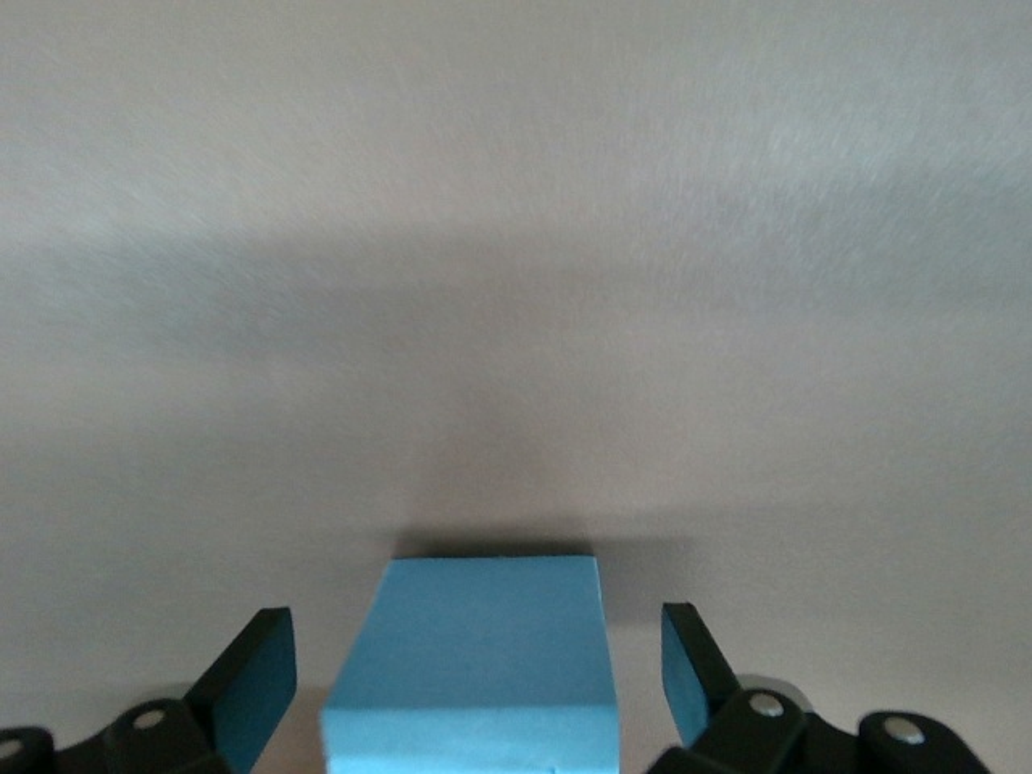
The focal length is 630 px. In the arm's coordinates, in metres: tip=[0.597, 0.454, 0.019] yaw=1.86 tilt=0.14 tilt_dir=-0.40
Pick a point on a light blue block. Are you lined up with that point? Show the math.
Light blue block: pixel (476, 678)
Spot straight below the gripper: (478, 616)
Error right in the image: about 0.005 m
Error up in the image: about 0.009 m, ignoring height (the point only appears below the landing spot because of the viewpoint)
Image right, in the arm's axes = (cos(yaw), sin(yaw)) = (cos(1.86), sin(1.86)) = (-0.285, 0.958)
Image up, in the arm's axes = (-sin(yaw), cos(yaw)) = (-0.958, -0.285)
Move = error right * image right + error up * image up = 0.005 * (-0.285, 0.958) + 0.009 * (-0.958, -0.285) = (-0.010, 0.002) m
Target = tip + move = (0.597, 0.454) + (-0.010, 0.002) = (0.587, 0.456) m
Distance to move = sqrt((-0.010)^2 + 0.002^2) = 0.010 m
Lined up (within 0.02 m)? 0.010 < 0.02, so yes
